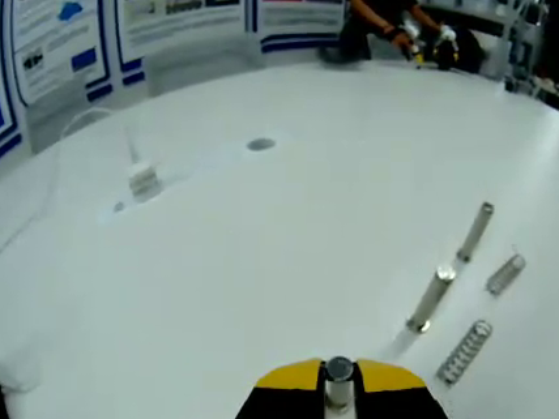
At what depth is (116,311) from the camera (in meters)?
0.19

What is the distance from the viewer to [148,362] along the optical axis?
0.16 metres

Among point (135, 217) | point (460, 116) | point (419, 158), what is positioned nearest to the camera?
point (135, 217)

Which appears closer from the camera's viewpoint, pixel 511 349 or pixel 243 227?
pixel 511 349

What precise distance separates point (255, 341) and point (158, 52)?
0.89 m

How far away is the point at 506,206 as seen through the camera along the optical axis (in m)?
0.25

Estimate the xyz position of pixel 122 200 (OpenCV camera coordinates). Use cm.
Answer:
(-20.3, -1.5, 31.4)

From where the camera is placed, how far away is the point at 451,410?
0.356ft

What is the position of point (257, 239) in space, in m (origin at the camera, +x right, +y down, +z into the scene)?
(-0.019, 0.026, 0.242)

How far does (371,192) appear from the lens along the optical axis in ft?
0.93

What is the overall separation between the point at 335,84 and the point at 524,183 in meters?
0.54

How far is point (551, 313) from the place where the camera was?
5.34 inches

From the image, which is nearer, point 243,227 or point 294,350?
point 294,350

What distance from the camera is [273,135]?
418 mm

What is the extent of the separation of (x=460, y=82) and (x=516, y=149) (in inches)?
27.63

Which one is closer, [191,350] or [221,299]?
[191,350]

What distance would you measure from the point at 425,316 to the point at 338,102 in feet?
1.62

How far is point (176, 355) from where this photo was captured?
16.1cm

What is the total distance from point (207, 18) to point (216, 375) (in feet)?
6.88

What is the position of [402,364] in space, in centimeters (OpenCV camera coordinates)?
(7.4, 9.8, 14.1)

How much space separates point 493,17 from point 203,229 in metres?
2.43

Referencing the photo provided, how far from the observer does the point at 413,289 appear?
7.28 inches

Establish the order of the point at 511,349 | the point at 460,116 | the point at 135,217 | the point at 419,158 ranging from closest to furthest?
the point at 511,349 < the point at 135,217 < the point at 419,158 < the point at 460,116
